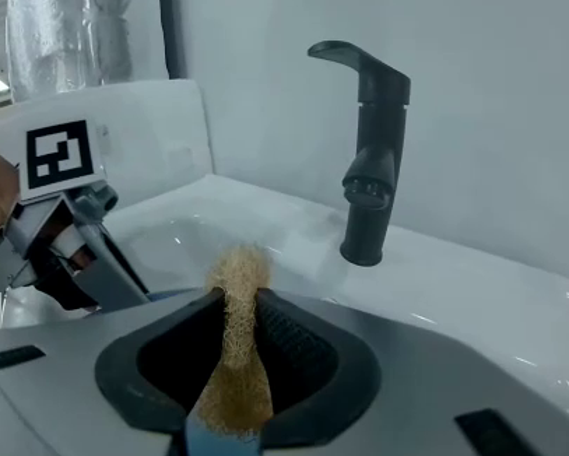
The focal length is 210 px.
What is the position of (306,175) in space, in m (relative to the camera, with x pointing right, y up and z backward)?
(0.039, 0.086, -0.346)

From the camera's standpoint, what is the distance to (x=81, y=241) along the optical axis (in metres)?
0.114

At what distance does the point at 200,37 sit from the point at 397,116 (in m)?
0.455

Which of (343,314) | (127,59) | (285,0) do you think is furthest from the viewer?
(127,59)

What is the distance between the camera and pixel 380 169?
0.367 ft

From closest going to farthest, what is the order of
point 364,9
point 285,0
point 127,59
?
1. point 364,9
2. point 285,0
3. point 127,59

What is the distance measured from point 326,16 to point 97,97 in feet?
1.349

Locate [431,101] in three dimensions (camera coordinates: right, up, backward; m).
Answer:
(0.178, 0.135, -0.201)

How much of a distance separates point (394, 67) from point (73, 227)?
0.365m

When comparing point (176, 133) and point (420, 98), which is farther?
point (176, 133)

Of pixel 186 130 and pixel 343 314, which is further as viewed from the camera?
pixel 186 130

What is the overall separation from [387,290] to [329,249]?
7.6 centimetres

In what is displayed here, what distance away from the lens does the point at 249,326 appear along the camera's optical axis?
109 millimetres

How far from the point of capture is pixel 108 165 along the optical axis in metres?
0.295

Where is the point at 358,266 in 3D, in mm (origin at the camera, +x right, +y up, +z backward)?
(77, -41, -223)

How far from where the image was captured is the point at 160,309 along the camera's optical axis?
78 millimetres

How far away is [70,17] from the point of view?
145mm

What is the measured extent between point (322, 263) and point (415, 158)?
17.2 cm

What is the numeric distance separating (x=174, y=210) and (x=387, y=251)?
31.7 centimetres

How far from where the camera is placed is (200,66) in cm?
35.7

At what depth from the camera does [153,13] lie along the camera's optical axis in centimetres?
26.2

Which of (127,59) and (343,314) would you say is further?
(127,59)

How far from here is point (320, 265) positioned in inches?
9.06
